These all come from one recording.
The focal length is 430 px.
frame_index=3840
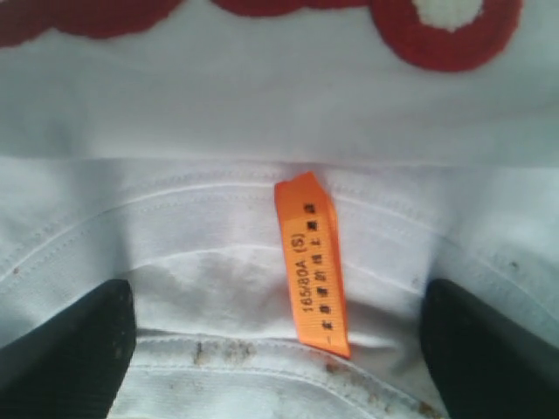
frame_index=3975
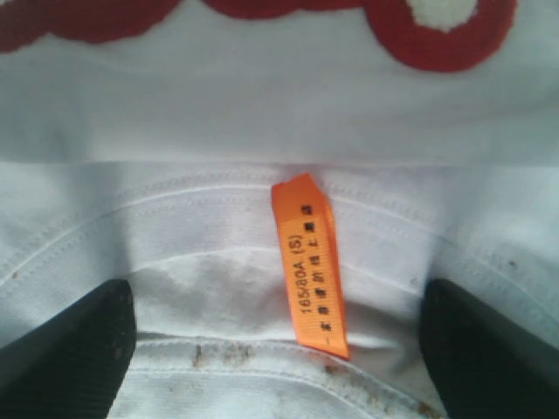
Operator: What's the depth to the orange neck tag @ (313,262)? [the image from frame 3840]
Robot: 10.6 centimeters
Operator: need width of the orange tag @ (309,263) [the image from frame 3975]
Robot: 1.4 centimeters
